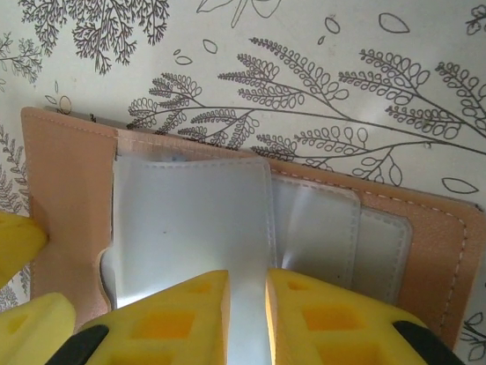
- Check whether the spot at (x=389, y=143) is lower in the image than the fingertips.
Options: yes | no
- no
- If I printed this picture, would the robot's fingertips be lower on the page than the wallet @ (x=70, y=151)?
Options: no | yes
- yes
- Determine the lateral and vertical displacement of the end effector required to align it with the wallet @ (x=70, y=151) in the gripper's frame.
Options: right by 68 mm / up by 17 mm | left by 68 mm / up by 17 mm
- left by 68 mm / up by 17 mm
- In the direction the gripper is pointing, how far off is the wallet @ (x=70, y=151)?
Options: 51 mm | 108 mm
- 51 mm
